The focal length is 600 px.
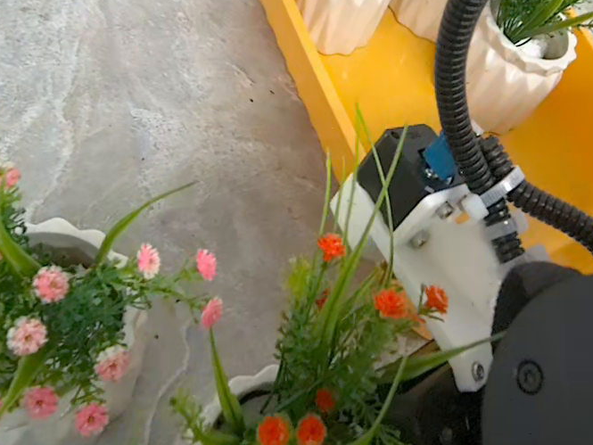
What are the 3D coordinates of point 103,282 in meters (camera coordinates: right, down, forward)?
(-0.061, 0.017, 0.211)

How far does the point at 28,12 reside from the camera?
1.382 ft

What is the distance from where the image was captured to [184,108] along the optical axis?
0.420 metres

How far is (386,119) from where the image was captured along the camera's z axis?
452mm

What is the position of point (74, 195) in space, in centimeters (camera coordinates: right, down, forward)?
(-12.9, -1.7, 37.9)

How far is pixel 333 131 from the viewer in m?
0.376

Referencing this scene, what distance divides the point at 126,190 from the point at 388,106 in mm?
201

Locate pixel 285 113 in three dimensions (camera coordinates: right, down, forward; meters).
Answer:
(-0.005, -0.076, 0.439)

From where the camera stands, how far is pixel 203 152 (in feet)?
1.344

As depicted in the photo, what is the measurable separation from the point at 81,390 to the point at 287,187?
0.731 feet

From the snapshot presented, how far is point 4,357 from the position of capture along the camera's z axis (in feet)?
0.662

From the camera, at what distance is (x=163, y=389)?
0.348 metres

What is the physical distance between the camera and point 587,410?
0.098 meters

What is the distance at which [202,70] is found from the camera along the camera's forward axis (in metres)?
0.435
